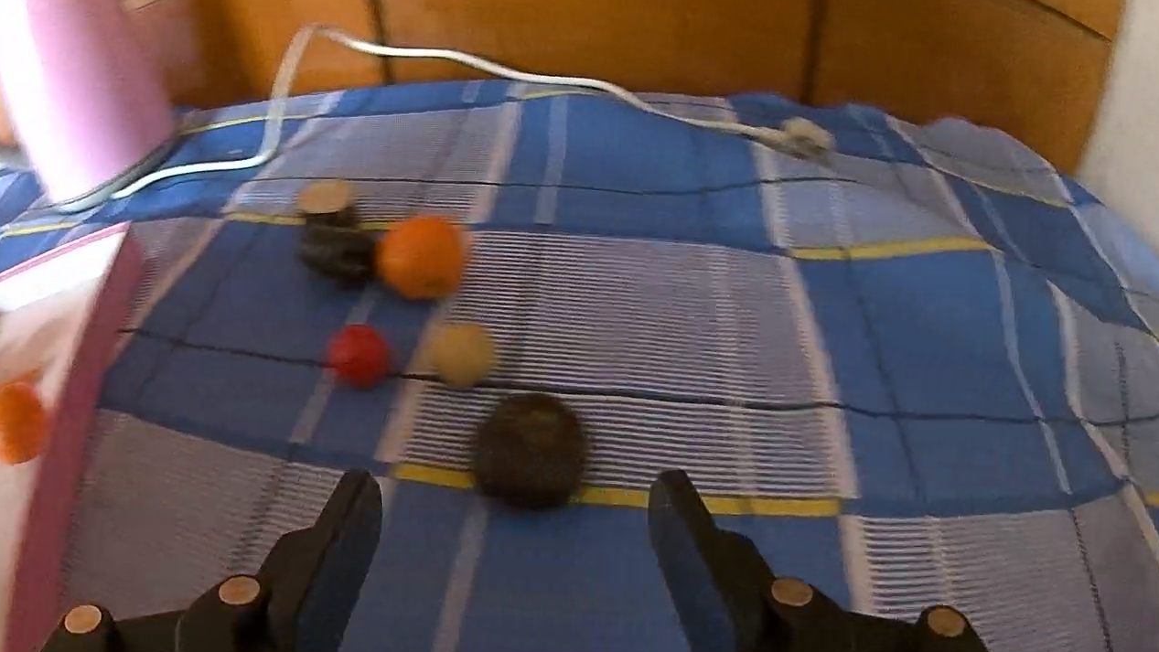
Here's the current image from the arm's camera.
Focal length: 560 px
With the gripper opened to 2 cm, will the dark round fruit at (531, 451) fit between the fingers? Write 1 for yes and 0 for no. 0
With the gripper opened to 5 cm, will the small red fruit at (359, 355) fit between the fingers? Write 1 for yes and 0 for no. 1
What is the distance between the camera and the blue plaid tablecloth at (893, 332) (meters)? Roughly 0.233 m from the viewpoint.
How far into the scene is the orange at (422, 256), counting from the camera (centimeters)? Maybe 24.8 cm.
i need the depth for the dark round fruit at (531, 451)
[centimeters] It's roughly 17.9 cm from the lens.
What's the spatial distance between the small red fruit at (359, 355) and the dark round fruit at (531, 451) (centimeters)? That's roughly 8.5 cm.
